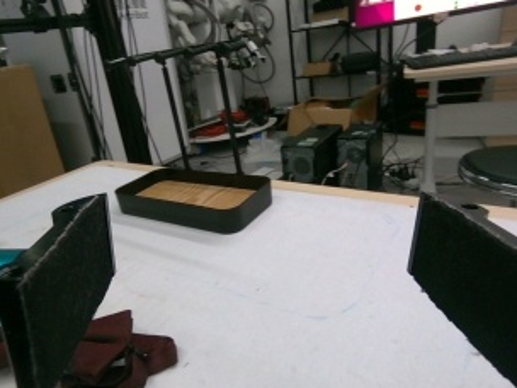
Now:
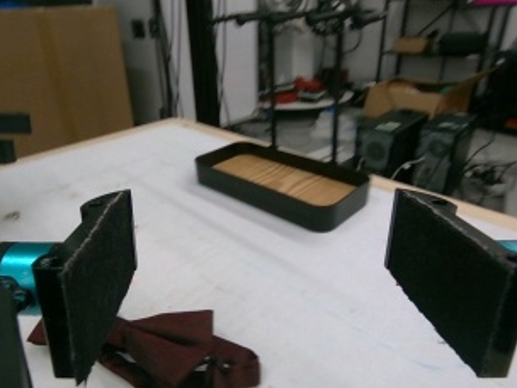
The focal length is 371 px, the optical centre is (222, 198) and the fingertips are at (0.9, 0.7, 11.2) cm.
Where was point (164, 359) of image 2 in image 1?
[85, 357]
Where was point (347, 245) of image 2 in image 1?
[255, 239]
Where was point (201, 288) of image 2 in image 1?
[125, 299]
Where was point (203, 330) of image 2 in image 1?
[121, 327]
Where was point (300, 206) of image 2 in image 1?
[209, 213]
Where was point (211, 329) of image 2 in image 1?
[131, 326]
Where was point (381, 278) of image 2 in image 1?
[283, 259]
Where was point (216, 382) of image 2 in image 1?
[135, 366]
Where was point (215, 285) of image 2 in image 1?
[137, 293]
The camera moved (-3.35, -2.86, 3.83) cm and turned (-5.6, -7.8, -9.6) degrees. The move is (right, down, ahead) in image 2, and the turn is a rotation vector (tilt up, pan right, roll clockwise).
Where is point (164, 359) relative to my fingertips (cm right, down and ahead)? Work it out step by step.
Match in image 1: (85, 357)
Lens distortion: small
With the camera's turn undone = (85, 357) rotated by (5.6, 7.8, 9.6) degrees = (124, 291)
Disparity in y = 291 − 359 = -68 px
Pixels from centre = 291 − 198 = 93 px
Depth = (focal length × move down − pixels from centre × move ahead) ÷ disparity = (371 × (-2.86) − 93 × 3.83) ÷ (-68) = (-1061.06 − 356.19) ÷ (-68) = -1417.25 ÷ (-68) = 20.8 cm
Right of the camera = (x − centre x) × depth ÷ focal length = (164 − 222) × 20.8 ÷ 371 = -3.3 cm
Down from the camera = (y − centre y) × depth ÷ focal length = (359 − 198) × 20.8 ÷ 371 = 9.0 cm
From the fingertips = (right, down, depth) − fingertips = (-3.3, 9.0, 20.8) − (0.9, 0.7, 11.2) = (-4.2, 8.3, 9.6) cm
Between the fingers? no
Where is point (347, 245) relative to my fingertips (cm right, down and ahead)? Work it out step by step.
Match in image 1: (255, 239)
Lens distortion: small
With the camera's turn undone = (255, 239) rotated by (5.6, 7.8, 9.6) degrees = (302, 212)
Disparity in x = 302 − 347 = -45 px
Pixels from centre = 302 − 222 = 80 px
Depth = (focal length × move right − pixels from centre × move ahead) ÷ disparity = (371 × (-3.35) − 80 × 3.83) ÷ (-45) = (-1242.85 − 306.4) ÷ (-45) = -1549.25 ÷ (-45) = 34.4 cm
Right of the camera = (x − centre x) × depth ÷ focal length = (347 − 222) × 34.4 ÷ 371 = 11.6 cm
Down from the camera = (y − centre y) × depth ÷ focal length = (245 − 198) × 34.4 ÷ 371 = 4.4 cm
From the fingertips = (right, down, depth) − fingertips = (11.6, 4.4, 34.4) − (0.9, 0.7, 11.2) = (10.7, 3.7, 23.2) cm
Between the fingers? no
